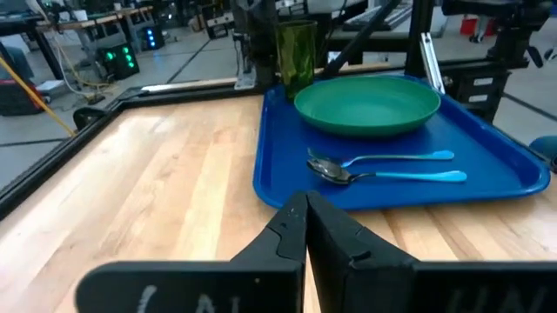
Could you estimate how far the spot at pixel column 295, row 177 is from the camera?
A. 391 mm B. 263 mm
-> A.
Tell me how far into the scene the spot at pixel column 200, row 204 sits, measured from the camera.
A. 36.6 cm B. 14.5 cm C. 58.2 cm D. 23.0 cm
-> A.
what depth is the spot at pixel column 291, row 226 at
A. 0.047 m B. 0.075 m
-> B.
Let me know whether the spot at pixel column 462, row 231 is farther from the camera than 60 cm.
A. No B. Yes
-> A.
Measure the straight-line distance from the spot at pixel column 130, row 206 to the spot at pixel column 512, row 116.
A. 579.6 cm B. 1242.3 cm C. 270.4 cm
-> C.
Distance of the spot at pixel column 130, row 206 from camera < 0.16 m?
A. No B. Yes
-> A.
